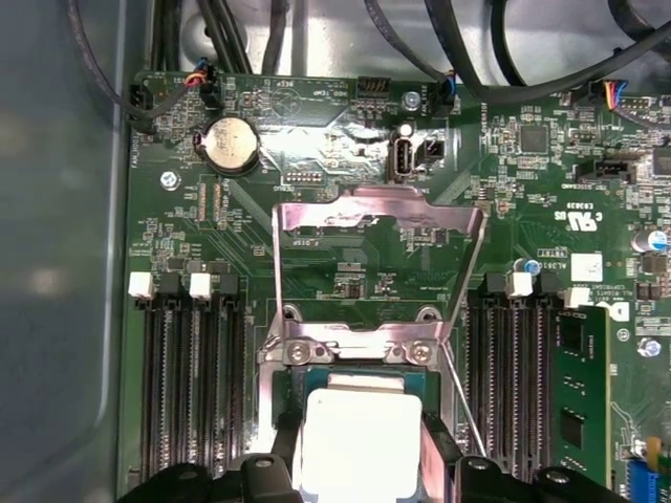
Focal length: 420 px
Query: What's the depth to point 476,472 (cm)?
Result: approximately 10.2 cm
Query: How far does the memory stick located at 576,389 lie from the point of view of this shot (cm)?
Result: approximately 14.8 cm
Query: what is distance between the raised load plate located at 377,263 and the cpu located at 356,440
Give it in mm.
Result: approximately 66 mm
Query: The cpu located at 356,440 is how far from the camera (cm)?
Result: approximately 14.6 cm
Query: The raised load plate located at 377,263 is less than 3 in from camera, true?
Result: no
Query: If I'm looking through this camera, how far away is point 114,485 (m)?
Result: approximately 0.155 m
